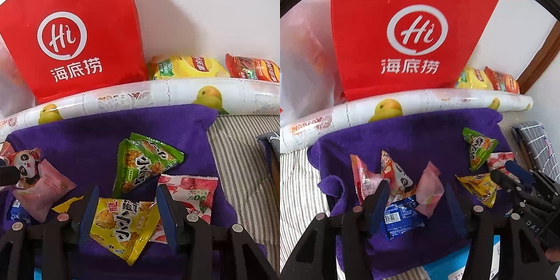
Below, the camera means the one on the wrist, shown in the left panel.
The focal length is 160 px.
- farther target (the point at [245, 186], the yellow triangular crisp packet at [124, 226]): The point at [245, 186]
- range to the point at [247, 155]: 7.5 in
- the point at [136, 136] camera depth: 8.0 in
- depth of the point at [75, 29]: 6.7 in
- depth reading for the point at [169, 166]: 6.8 in
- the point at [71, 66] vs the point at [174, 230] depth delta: 6.0 in
